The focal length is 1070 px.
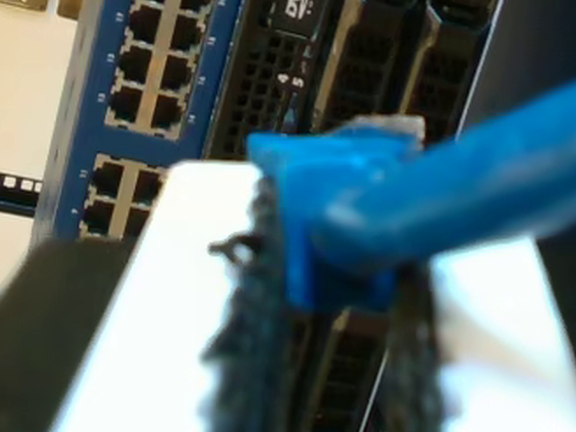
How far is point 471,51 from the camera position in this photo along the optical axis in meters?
0.370

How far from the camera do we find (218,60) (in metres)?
0.371

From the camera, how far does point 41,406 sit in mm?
72

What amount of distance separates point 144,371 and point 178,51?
30.3 cm

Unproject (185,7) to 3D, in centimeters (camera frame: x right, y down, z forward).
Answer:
(-3.5, -7.0, 36.5)

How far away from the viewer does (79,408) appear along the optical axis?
7.2 cm

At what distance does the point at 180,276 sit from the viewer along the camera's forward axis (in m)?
0.088

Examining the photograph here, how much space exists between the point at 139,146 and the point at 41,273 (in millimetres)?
291

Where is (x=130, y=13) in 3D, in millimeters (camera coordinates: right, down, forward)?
(-52, -68, 364)

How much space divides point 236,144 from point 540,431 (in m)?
0.312

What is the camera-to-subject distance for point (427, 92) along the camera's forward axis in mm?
373

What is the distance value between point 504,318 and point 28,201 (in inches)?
39.00

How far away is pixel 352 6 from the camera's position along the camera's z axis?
36.2cm

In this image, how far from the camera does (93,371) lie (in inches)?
2.98

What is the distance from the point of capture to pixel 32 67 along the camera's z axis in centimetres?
258.8

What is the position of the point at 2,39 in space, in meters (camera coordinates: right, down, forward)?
(-0.667, -0.415, 2.579)
